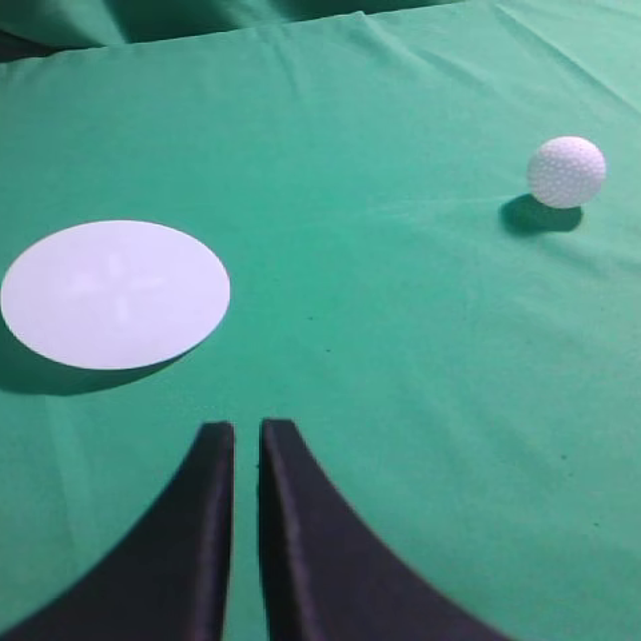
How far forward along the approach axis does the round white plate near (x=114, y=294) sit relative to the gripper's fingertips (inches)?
8.7 in.
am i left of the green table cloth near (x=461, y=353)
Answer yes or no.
Yes.
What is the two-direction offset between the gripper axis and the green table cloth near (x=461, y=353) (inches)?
Right: 3.9 in, then down: 2.3 in.
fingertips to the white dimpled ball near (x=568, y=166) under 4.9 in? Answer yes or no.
No.
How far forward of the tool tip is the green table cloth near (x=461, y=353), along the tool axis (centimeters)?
17.1 cm.
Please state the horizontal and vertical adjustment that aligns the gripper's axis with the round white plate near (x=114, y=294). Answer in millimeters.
Left: 68 mm, then down: 49 mm.
